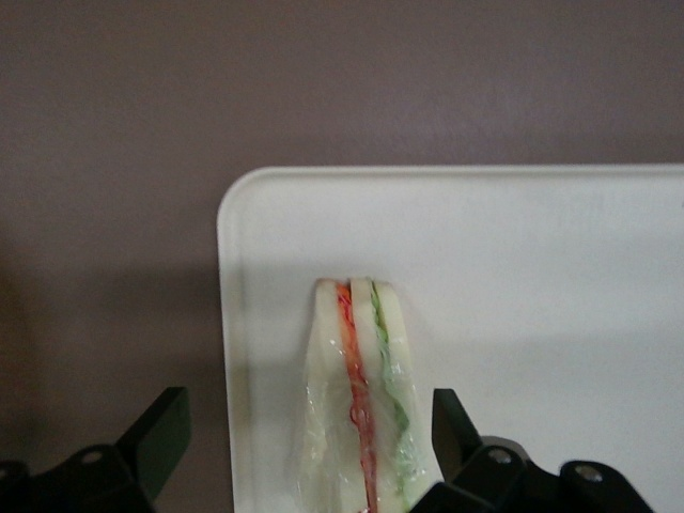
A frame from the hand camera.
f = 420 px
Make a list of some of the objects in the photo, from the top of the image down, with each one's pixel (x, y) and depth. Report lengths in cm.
1. white tray: [550, 299]; 26.2 cm
2. wrapped sandwich: [361, 449]; 21.1 cm

